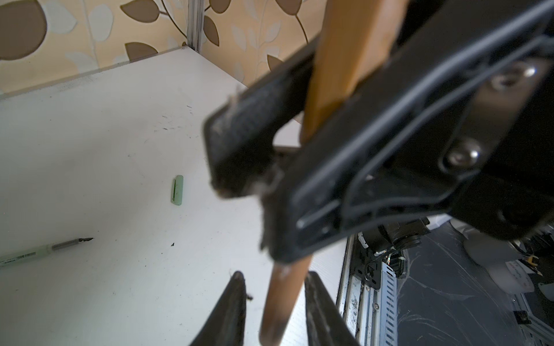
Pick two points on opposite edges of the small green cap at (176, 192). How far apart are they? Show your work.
Physical size ≈ 5.7 cm
Opposite edges: (176, 205), (178, 175)
Size in the image = sqrt((178 - 176)^2 + (205 - 175)^2) = 30 px
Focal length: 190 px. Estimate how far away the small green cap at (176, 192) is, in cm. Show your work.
Depth = focal length * physical size / size in the image = 190 * 5.7 / 30 = 36.1 cm
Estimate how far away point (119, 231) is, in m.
0.297
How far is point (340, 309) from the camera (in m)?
0.352
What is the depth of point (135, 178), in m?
0.350
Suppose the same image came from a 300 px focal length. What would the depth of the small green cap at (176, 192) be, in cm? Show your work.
Depth = focal length * physical size / size in the image = 300 * 5.7 / 30 = 57.0 cm
